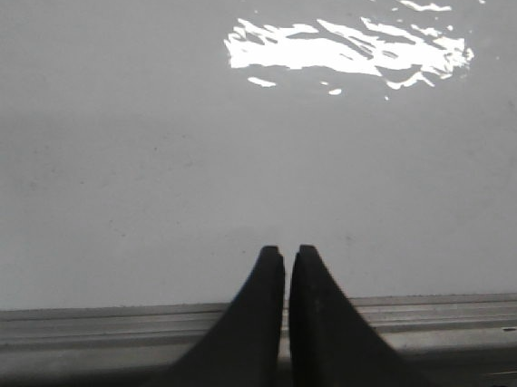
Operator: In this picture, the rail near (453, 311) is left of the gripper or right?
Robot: Right
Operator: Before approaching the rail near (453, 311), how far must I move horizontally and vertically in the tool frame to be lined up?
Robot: Right by 6.0 centimetres, then down by 4.0 centimetres
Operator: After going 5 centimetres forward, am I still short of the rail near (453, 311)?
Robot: Nope
